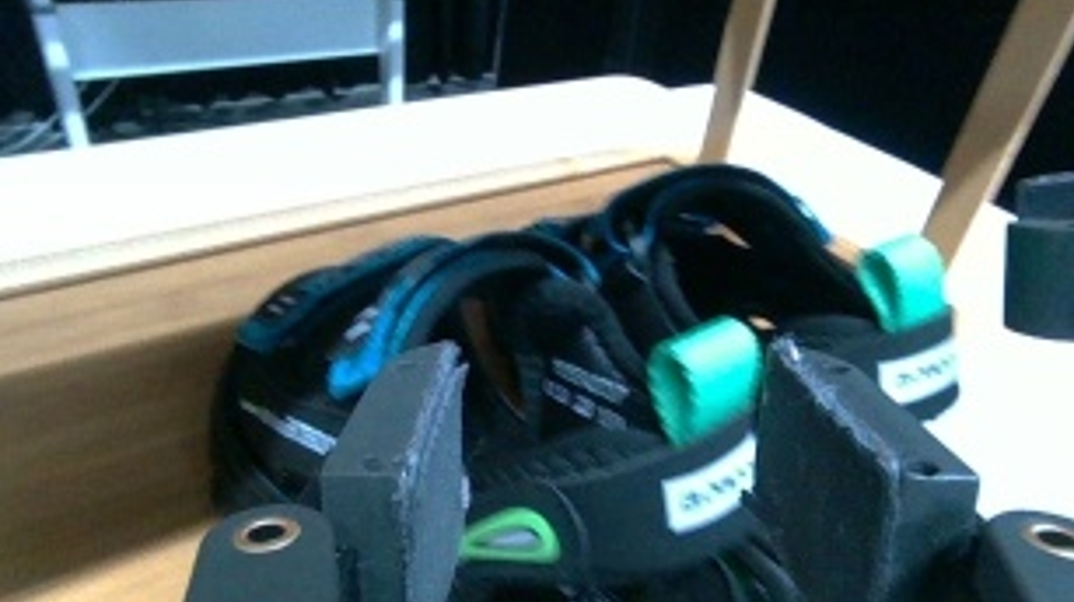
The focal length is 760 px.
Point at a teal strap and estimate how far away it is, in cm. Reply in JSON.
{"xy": [701, 362], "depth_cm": 12.3}
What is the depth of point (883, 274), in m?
0.150
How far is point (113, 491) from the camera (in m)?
0.214
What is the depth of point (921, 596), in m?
0.071
